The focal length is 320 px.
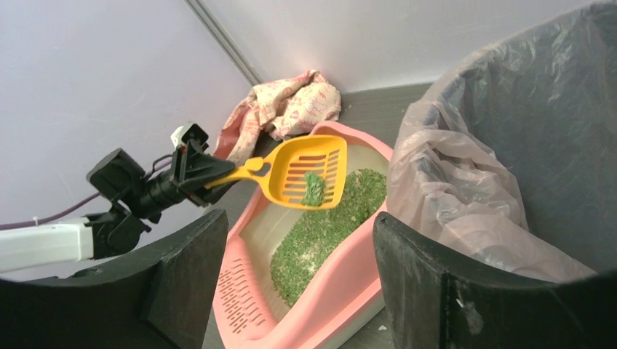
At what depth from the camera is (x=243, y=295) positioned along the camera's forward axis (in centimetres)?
46.4

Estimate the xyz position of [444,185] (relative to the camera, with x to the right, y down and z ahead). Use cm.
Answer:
(8.5, 0.4, 18.9)

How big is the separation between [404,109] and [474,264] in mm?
640

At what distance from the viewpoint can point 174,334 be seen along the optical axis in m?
0.09

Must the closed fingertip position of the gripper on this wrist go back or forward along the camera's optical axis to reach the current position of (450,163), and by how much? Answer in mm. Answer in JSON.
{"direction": "forward", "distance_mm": 66}

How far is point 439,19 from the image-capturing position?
0.60m

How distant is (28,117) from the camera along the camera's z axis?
25.92 inches

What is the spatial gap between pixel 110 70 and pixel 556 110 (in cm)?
86.9

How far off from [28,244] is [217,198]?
26.0 cm

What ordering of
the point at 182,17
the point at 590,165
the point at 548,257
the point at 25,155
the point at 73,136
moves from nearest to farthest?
the point at 548,257
the point at 590,165
the point at 25,155
the point at 73,136
the point at 182,17

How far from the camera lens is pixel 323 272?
1.150 feet

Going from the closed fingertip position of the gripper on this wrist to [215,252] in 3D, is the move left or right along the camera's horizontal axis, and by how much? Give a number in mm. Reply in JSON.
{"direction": "left", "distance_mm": 34}

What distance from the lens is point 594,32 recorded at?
0.706 feet

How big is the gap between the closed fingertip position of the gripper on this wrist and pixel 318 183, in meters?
0.26

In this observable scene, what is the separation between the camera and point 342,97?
848 mm

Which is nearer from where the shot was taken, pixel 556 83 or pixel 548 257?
pixel 548 257

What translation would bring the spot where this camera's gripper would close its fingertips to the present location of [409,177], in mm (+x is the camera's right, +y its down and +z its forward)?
(72, -18, 55)

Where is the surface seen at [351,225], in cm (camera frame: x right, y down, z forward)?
(7.8, 7.9, 52.4)

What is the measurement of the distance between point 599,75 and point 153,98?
2.866ft

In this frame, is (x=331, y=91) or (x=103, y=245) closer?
(x=103, y=245)

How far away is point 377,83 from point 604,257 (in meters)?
0.62

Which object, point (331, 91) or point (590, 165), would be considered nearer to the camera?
point (590, 165)

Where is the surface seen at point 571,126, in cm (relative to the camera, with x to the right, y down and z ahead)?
(20.3, -4.0, 23.6)

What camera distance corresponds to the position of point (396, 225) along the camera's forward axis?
0.12 m

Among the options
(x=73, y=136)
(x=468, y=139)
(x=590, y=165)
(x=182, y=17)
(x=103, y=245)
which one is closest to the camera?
(x=468, y=139)

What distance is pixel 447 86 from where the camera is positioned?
240 millimetres

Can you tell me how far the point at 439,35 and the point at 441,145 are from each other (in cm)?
51.9
